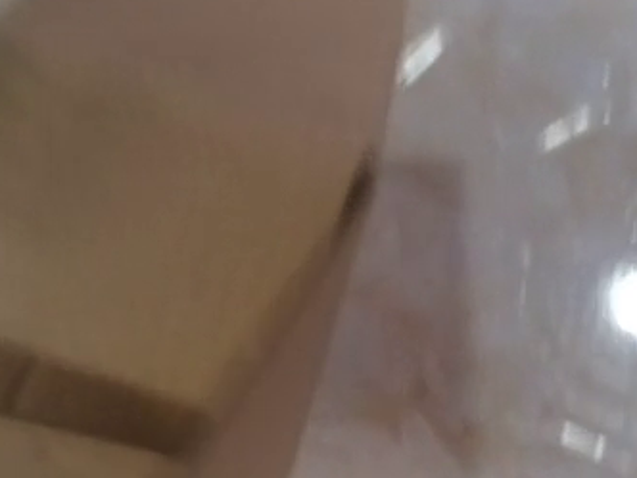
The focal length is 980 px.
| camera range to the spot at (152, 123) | 134mm |
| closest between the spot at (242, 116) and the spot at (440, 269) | The spot at (242, 116) |
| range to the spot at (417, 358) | 274mm |
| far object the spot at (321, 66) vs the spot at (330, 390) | The spot at (330, 390) |
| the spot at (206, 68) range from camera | 139mm |
